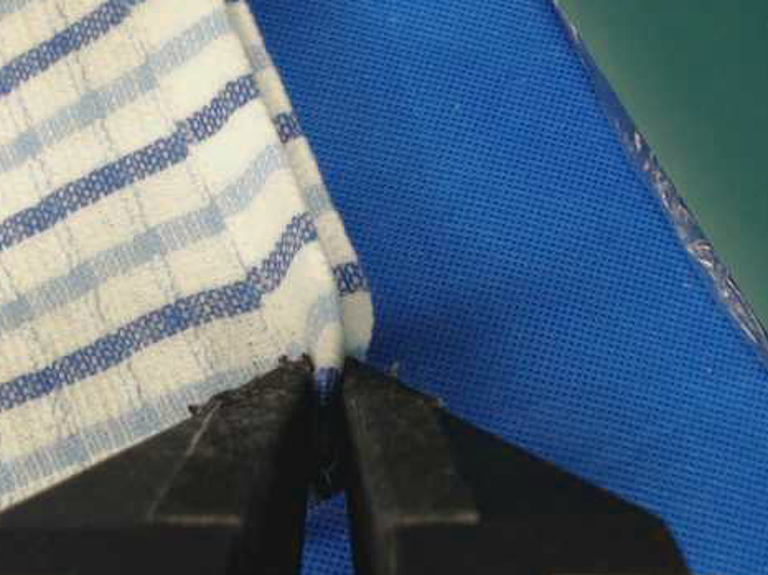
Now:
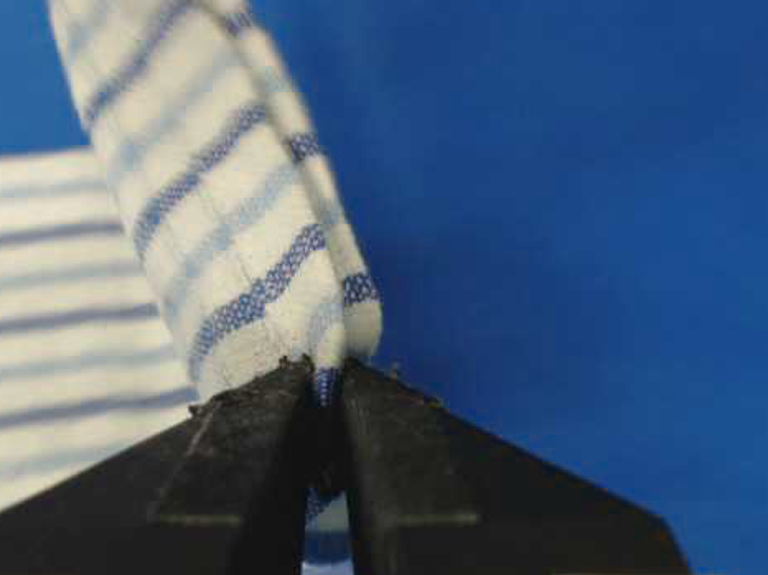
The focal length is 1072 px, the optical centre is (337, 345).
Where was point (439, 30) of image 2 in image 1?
out of view
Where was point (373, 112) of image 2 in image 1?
out of view
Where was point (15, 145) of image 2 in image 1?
out of view
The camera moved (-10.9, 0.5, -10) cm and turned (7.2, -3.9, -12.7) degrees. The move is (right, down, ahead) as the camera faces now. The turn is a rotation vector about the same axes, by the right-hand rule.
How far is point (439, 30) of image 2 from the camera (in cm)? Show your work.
In image 1: out of view, so can't triangulate
Depth ≈ 35.8 cm
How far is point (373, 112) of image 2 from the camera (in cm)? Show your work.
In image 1: out of view, so can't triangulate
Depth ≈ 34.4 cm
